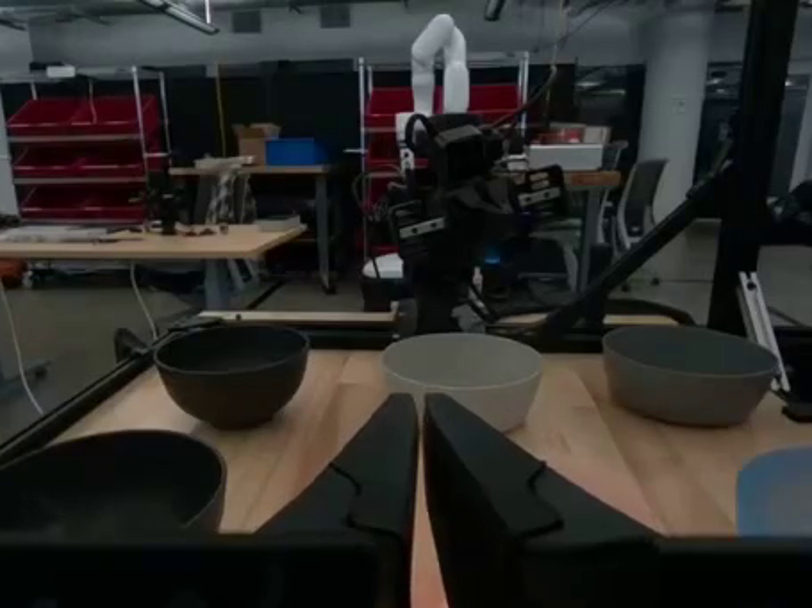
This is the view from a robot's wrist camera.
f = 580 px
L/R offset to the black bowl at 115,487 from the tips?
Left 18.7 centimeters
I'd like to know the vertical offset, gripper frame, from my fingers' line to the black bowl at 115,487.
Down 17.9 centimeters
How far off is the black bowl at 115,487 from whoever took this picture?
38.8 centimeters
